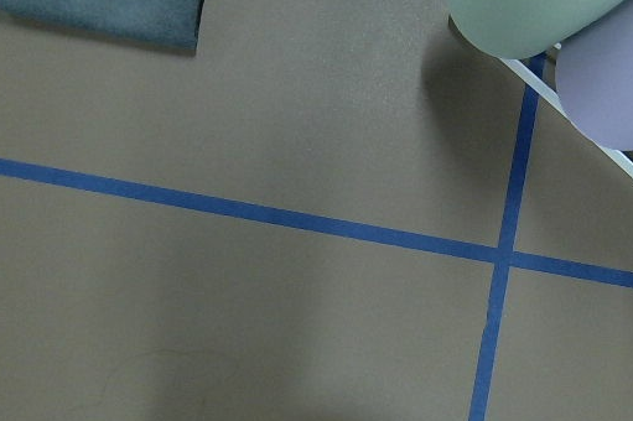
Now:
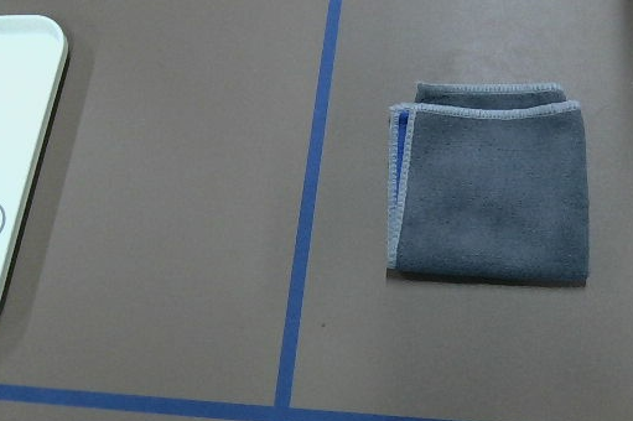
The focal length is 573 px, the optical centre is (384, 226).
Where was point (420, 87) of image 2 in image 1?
out of view
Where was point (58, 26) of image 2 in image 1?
out of view
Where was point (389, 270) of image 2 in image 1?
[0, 12]
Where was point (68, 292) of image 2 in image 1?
out of view
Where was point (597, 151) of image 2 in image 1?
out of view
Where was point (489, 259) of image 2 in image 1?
[95, 12]
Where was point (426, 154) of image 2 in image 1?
out of view
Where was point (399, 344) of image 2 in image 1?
out of view
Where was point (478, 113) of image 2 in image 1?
out of view
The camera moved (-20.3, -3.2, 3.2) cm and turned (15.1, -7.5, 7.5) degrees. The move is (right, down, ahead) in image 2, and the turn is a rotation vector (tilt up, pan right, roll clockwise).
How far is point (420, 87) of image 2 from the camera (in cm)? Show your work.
In image 1: out of view, so can't triangulate
Estimated depth ≈ 39.2 cm
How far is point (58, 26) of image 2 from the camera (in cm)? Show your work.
In image 1: out of view, so can't triangulate
Estimated depth ≈ 44.8 cm
